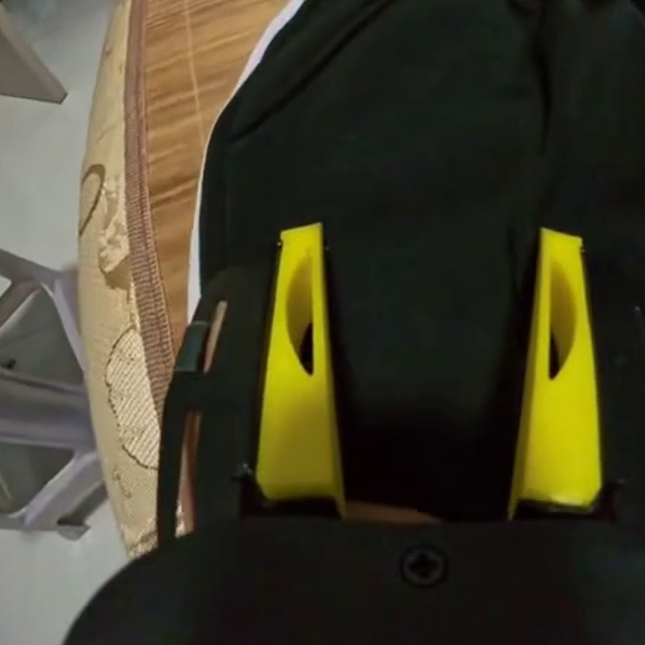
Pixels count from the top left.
As far as I can tell, the point at (160, 107) is 263 millimeters from the camera.
Relative to the camera, the point at (65, 387) sits at a depth of 659 millimeters.
Relative to the camera, the point at (135, 529) sits at a depth of 218 millimeters.
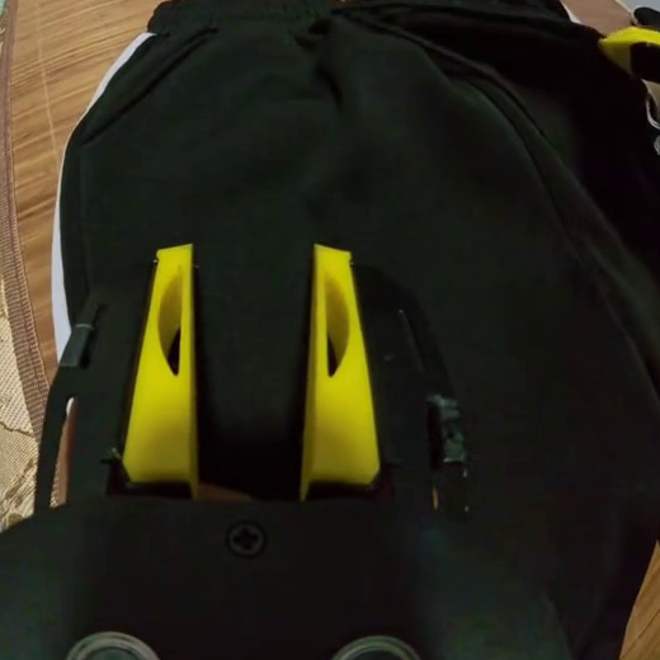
As far as I can tell, the point at (36, 244) is 176 millimeters from the camera.
Relative to the camera, the point at (33, 413) sits at a depth of 156 millimeters.
Relative to the camera, the point at (38, 75) sits at a depth of 212 millimeters.
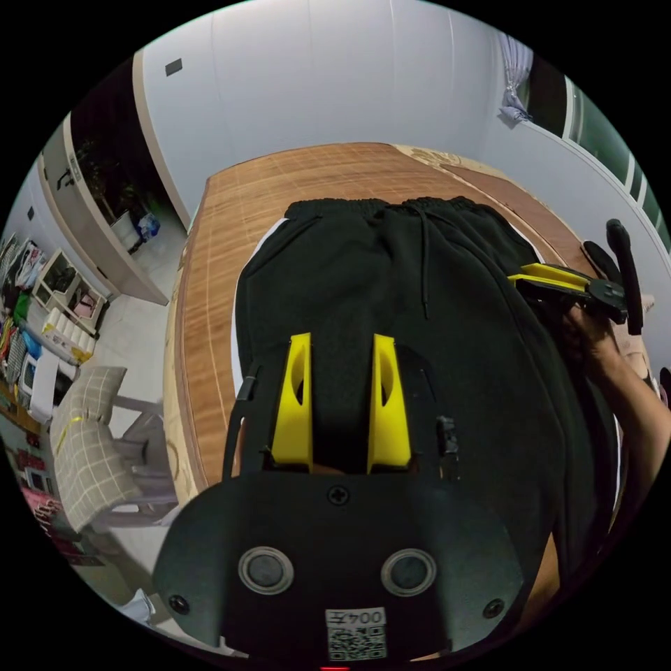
As far as I can tell, the point at (191, 428) is 164 millimeters from the camera.
Relative to the camera, the point at (199, 231) sits at a depth of 343 millimeters.
Relative to the camera, the point at (216, 243) sits at a depth of 307 millimeters.
